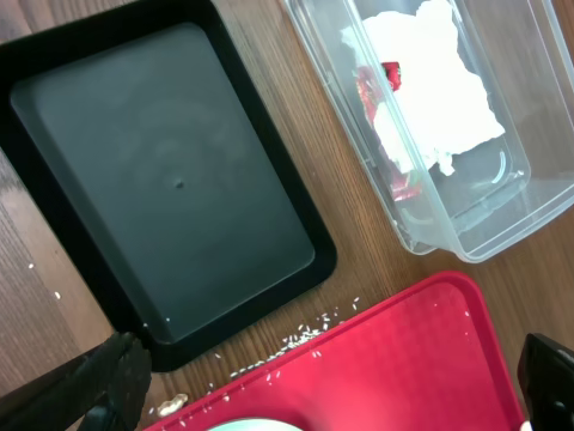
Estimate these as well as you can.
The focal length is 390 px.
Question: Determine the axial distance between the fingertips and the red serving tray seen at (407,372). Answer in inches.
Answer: Approximately 9.1 in.

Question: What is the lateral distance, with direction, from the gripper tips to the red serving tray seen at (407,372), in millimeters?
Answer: 79 mm right.

